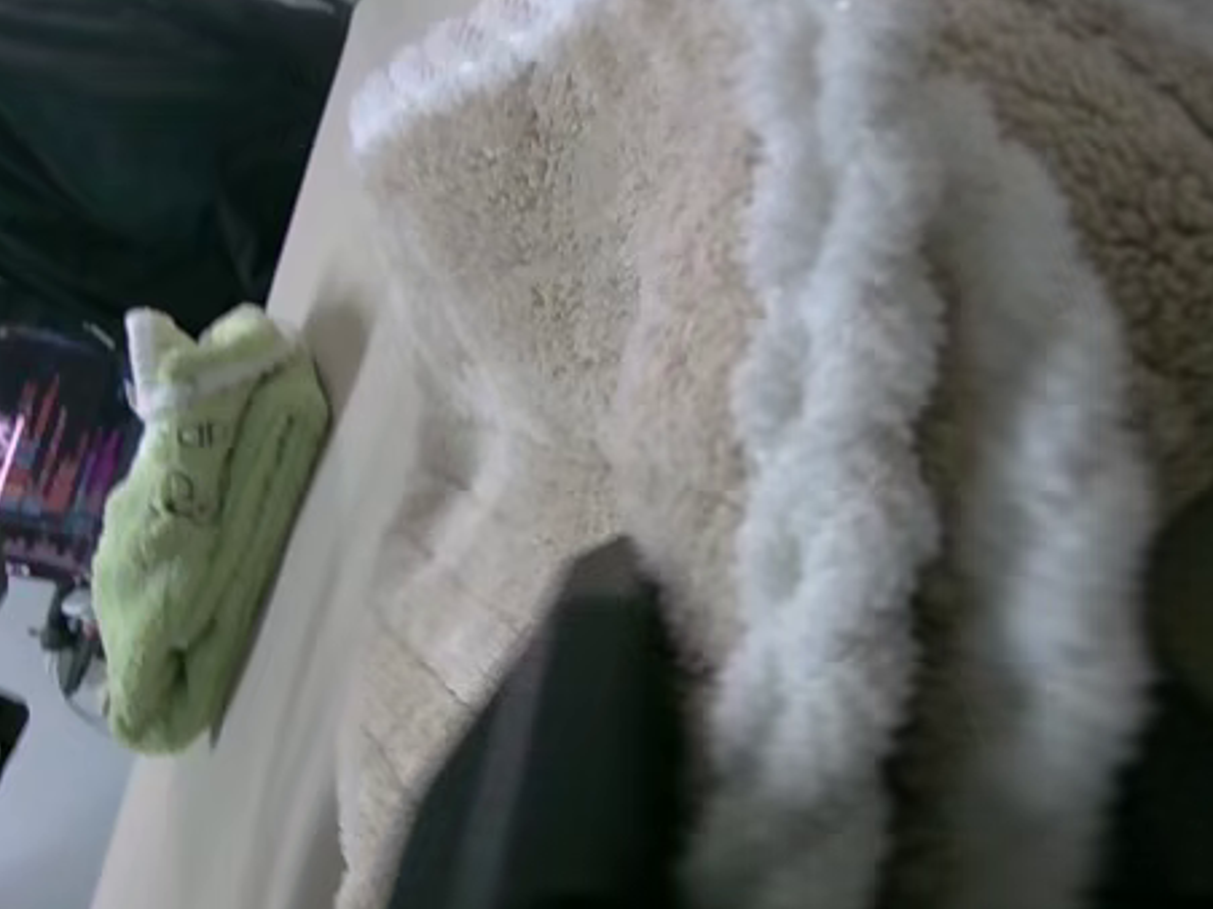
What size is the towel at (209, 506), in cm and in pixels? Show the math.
True size ≈ 16.5 cm
Endpoints: (177, 751), (235, 312)
Apparent size = √((235 - 177)² + (751 - 312)²) = 443 px
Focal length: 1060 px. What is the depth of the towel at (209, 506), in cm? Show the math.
Distance from the camera = focal length × true size / apparent size = 1060 × 16.5 / 443 = 39.5 cm
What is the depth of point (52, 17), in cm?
89.1
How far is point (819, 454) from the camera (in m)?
0.061
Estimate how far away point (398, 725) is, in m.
0.136
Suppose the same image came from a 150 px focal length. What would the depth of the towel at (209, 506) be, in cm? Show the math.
Distance from the camera = focal length × true size / apparent size = 150 × 16.5 / 443 = 5.6 cm
